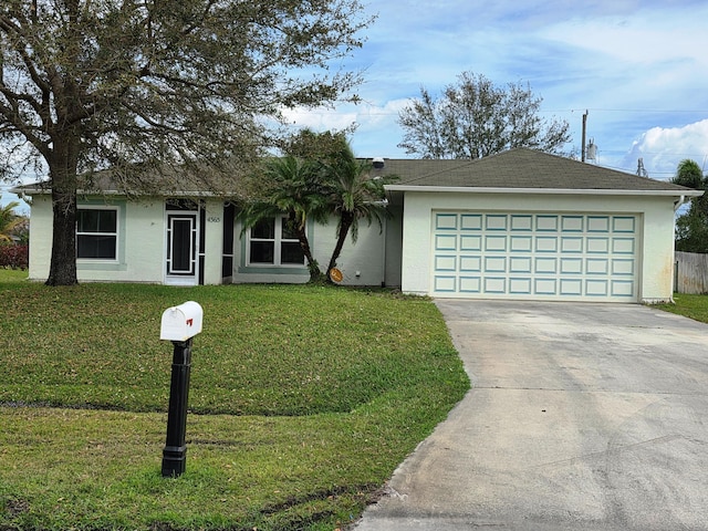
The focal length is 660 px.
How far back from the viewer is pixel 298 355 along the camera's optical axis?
8.48m

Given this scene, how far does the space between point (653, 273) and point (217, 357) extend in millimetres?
12315

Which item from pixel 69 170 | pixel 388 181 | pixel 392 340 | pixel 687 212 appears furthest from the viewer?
pixel 687 212

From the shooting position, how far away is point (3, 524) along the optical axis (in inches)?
146

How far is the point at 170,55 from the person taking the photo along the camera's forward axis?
1058cm

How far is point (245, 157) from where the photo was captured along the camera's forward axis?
1213cm

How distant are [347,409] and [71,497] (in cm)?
335

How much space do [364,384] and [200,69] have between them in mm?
6435

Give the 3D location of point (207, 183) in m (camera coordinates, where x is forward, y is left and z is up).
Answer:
(13.13, 2.92, 1.64)

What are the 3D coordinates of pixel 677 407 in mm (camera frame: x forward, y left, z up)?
(6766, -3317, -1457)

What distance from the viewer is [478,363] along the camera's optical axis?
8.73 meters

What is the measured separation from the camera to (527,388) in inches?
293

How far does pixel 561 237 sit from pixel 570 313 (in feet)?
10.5

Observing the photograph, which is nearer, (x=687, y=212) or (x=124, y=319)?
(x=124, y=319)

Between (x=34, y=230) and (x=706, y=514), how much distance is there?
19731 mm

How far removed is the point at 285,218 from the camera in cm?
2008

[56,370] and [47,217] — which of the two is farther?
[47,217]

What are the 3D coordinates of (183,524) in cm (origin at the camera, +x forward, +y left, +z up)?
(373, 97, -147)

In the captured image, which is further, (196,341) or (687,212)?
(687,212)

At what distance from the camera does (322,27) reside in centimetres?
1143

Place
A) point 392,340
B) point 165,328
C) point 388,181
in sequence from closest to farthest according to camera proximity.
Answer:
point 165,328
point 392,340
point 388,181

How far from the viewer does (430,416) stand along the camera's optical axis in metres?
6.34

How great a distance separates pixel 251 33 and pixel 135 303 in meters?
4.97
